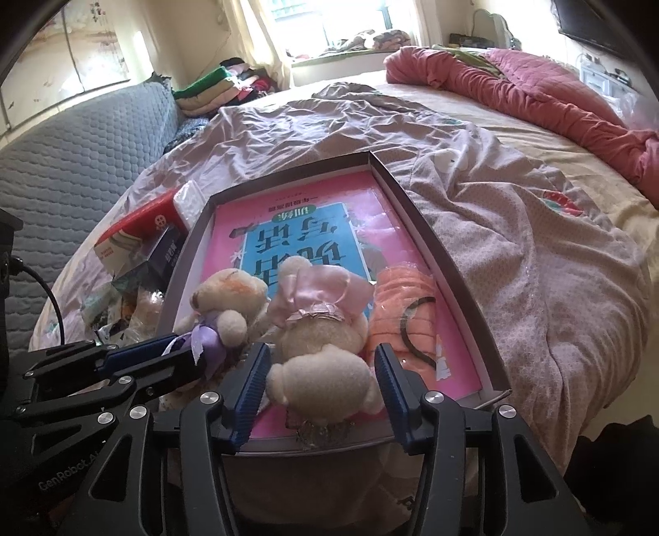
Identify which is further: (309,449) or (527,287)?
(527,287)

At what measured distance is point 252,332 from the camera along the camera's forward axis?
0.523 ft

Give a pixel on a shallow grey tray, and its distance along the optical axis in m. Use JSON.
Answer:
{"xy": [458, 291], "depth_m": 0.146}

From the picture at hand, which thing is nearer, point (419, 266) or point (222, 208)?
point (419, 266)

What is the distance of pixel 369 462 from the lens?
121 millimetres

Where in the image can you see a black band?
(404,328)

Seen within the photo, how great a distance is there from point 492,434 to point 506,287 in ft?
0.45

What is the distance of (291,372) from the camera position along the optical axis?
109 mm

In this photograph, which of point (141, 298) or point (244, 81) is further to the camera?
point (244, 81)

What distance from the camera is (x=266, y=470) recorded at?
129mm

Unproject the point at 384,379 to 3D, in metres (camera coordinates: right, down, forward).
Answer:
(0.024, 0.039, 0.096)

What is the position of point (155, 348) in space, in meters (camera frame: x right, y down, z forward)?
(-0.098, 0.038, 0.120)

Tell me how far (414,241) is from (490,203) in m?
0.10

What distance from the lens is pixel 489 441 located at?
0.186 ft

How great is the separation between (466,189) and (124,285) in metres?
0.38

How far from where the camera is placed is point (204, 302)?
0.517 feet

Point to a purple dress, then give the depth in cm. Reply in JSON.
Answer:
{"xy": [212, 341], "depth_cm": 13.6}

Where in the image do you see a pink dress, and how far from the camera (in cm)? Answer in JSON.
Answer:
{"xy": [329, 291], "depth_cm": 14.5}

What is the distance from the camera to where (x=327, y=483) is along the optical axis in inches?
4.78

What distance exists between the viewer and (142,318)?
180mm

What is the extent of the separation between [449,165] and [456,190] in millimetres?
58
